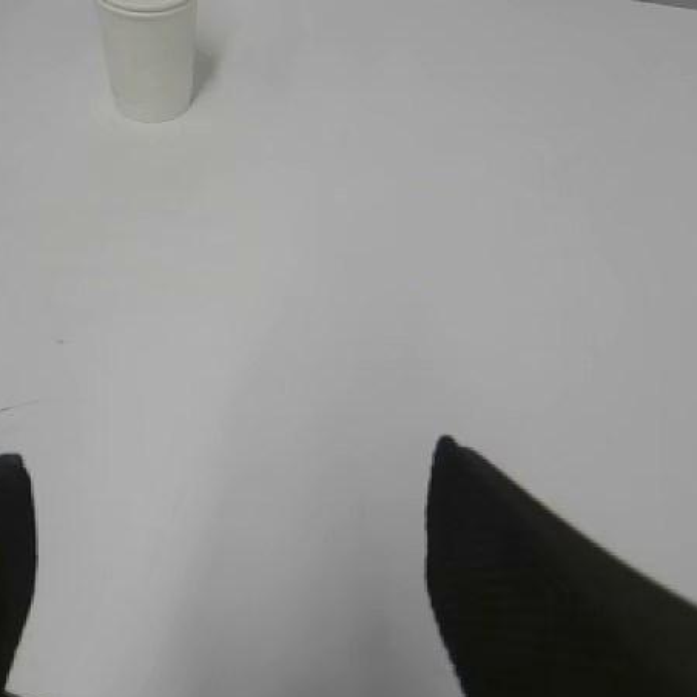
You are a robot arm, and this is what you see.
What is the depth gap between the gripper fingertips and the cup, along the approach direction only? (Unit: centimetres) 36.9 centimetres
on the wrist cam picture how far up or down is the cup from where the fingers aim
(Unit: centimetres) Up by 5.3 centimetres
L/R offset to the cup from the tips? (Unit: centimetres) Left by 4.0 centimetres
